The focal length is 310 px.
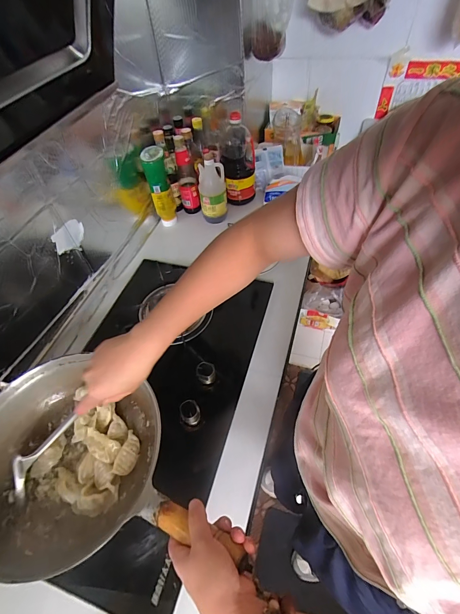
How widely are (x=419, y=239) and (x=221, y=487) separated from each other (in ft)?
1.868

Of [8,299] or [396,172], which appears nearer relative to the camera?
[396,172]

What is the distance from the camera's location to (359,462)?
0.849ft

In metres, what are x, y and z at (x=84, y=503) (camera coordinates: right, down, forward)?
(-0.227, 0.305, 0.489)

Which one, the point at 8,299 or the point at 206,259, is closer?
the point at 206,259

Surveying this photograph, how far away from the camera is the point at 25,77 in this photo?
528 millimetres

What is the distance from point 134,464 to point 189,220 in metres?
0.760

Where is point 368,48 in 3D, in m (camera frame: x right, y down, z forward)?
(0.425, -0.790, 0.961)

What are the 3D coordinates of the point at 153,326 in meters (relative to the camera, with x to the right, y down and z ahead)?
(-0.100, 0.025, 0.411)

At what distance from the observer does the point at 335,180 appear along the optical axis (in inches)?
11.31

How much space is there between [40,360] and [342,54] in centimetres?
122.0

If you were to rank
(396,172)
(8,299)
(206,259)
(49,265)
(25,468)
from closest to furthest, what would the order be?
(396,172), (206,259), (25,468), (49,265), (8,299)

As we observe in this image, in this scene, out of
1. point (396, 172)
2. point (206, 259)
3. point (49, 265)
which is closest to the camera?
point (396, 172)

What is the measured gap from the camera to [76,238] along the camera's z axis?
2.465 ft

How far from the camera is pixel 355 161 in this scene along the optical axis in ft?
0.880

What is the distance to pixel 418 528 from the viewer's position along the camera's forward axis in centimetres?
20.5

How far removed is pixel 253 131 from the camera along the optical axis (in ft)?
3.868

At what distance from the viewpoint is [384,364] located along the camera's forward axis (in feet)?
0.767

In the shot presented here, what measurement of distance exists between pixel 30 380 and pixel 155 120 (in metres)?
0.847

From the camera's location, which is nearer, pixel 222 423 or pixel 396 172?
pixel 396 172

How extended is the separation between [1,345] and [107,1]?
4.171 feet

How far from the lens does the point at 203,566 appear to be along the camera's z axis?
31.5 centimetres

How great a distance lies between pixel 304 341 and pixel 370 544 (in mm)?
1293
